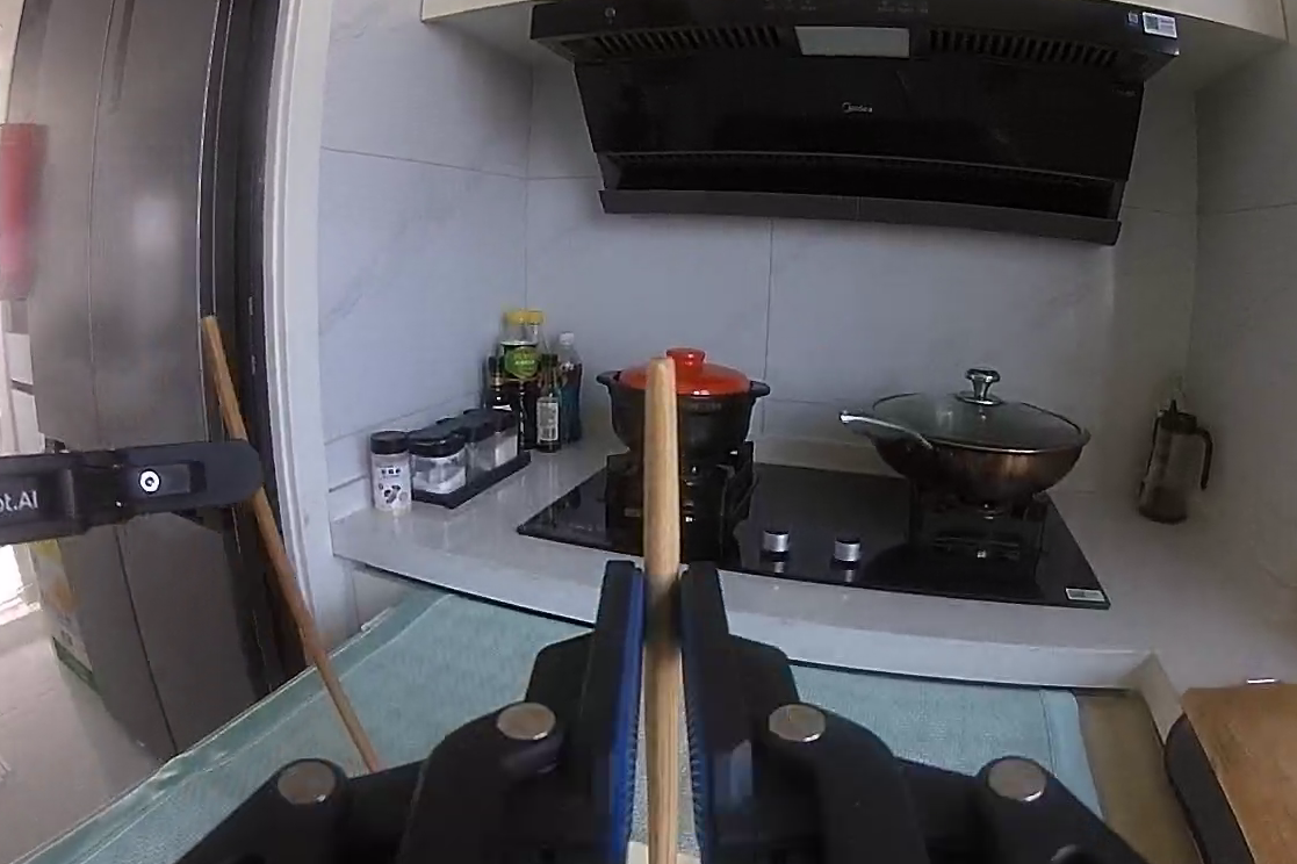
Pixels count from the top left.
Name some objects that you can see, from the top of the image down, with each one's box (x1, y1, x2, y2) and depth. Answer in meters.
black pot with red lid: [597, 347, 770, 463]; 0.968 m
wok with glass lid: [841, 368, 1090, 509]; 0.787 m
spice jar: [485, 404, 520, 468]; 1.140 m
spice jar: [461, 409, 497, 482]; 1.075 m
spice jar: [409, 423, 467, 496]; 0.982 m
spice jar: [369, 431, 412, 512]; 0.925 m
black gas stove: [518, 444, 1109, 609]; 0.999 m

